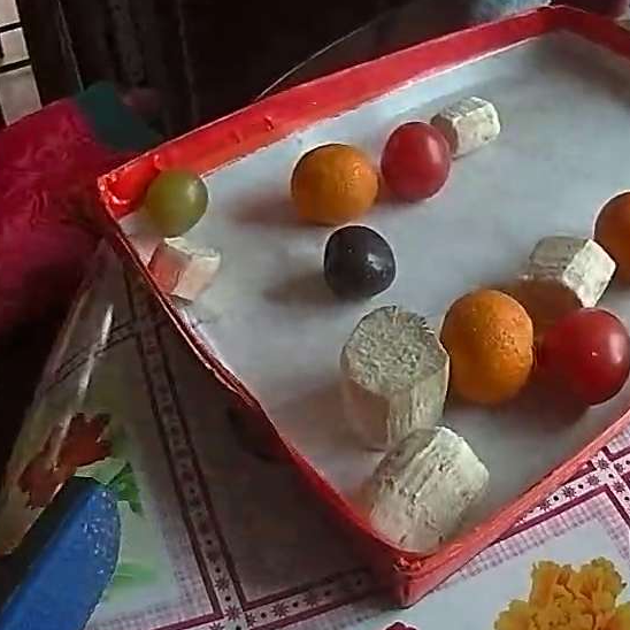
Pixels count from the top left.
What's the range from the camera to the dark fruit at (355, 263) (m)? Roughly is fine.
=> 0.25 m
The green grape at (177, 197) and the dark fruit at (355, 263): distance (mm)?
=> 81 mm
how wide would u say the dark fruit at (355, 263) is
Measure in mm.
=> 26 mm
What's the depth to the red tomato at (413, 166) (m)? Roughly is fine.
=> 0.29 m
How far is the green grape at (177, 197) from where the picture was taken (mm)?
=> 277 mm
